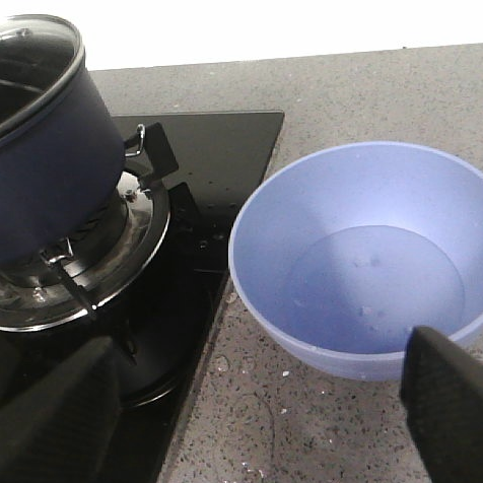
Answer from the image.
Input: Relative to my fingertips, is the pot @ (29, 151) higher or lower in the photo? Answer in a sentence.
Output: The pot @ (29, 151) is higher in the photo.
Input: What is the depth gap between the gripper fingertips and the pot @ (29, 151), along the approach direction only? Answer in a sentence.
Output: Along the gripper's pointing direction, the pot @ (29, 151) lies ahead of the fingertips by 6.9in.
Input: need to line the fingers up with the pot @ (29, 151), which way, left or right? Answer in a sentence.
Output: Relative to the end effector, the pot @ (29, 151) falls on the left.
